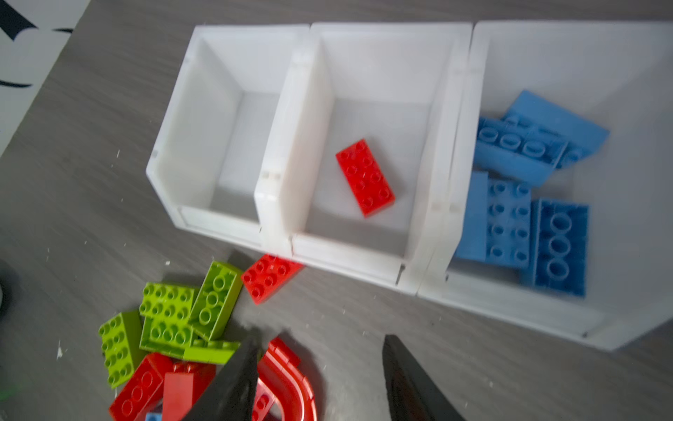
With respect to the gripper tips, the lateral displacement of the blue studded plastic brick at (559, 227) is 18.1 centimeters to the right.
Depth-wise, along the approach, the blue studded plastic brick at (559, 227) lies in front of the fingers by 9.1 centimeters.
